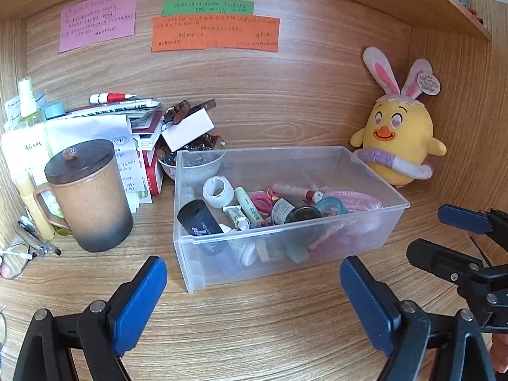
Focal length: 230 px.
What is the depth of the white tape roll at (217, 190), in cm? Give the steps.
True size ≈ 4.4 cm
Edges: (210, 178), (225, 206)
Apparent size = √((225 − 210)² + (206 − 178)²) = 32 px
Distance from the camera = focal length × true size ÷ apparent size = 230 × 4.4 ÷ 32 = 31.6 cm
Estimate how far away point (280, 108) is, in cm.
40.0
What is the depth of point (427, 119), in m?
0.312
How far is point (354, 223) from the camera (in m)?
0.214
